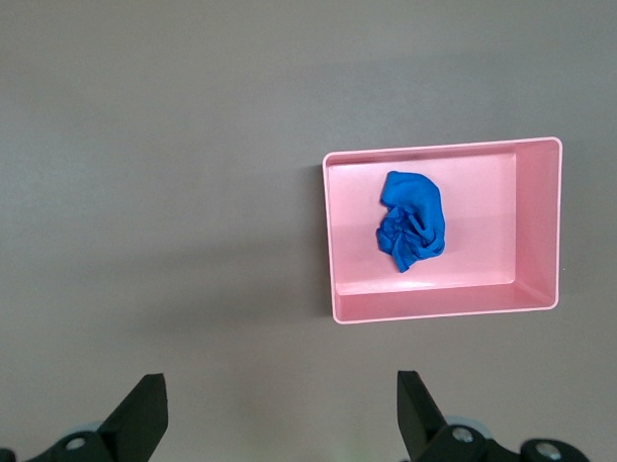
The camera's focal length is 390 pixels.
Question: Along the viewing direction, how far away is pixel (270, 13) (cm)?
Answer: 58.2 cm

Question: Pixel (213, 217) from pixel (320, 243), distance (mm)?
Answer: 176 mm

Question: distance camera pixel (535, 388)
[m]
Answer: 0.669 m

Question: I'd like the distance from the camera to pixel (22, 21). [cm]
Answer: 58.9 cm

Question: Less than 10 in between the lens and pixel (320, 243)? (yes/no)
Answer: no

